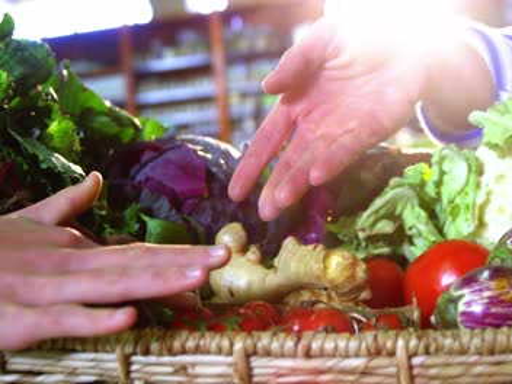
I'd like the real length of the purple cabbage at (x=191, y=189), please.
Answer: 0.180 m
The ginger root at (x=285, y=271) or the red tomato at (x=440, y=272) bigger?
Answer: the ginger root
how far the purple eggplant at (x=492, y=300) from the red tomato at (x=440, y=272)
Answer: 0.136 m
